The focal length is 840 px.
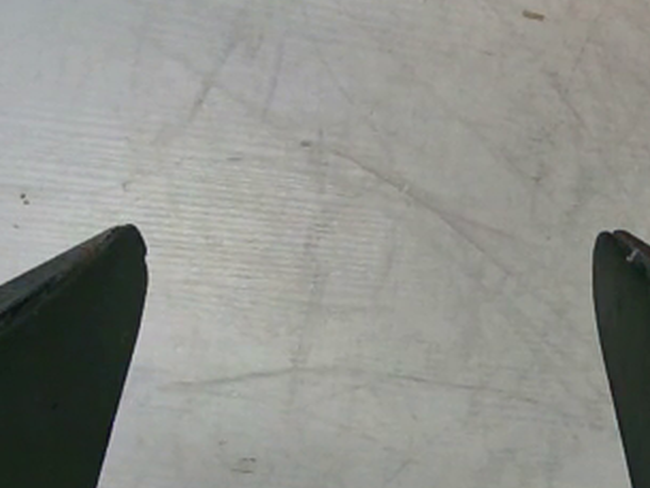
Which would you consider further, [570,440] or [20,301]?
[570,440]

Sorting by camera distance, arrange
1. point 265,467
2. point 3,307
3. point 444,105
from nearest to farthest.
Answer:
point 3,307, point 265,467, point 444,105

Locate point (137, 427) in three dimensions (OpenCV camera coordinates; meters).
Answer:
(-0.071, 0.069, 0.337)

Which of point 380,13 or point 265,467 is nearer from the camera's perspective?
point 265,467

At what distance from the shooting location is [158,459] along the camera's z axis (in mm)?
336

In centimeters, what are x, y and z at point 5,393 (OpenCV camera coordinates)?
(-3.7, 1.7, 10.4)

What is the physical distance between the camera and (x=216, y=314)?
344 mm

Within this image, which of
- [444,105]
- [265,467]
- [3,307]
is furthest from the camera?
[444,105]

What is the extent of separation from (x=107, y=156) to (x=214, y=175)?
4.3 centimetres

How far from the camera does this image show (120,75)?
35.0 centimetres

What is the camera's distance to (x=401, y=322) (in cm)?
35.2

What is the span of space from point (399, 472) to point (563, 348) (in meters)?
0.086

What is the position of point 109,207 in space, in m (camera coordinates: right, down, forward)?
(-0.085, -0.015, 0.344)

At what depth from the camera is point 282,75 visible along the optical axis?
358 millimetres

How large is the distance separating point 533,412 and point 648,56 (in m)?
0.173

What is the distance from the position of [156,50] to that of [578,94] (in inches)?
7.41

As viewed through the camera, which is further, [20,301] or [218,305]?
[218,305]

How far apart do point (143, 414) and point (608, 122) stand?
234 mm

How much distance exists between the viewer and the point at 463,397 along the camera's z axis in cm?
35.1

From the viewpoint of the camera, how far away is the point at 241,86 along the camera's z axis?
0.355m

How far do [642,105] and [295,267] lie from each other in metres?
0.177

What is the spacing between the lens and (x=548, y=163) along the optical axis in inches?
14.41

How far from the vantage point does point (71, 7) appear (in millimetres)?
351
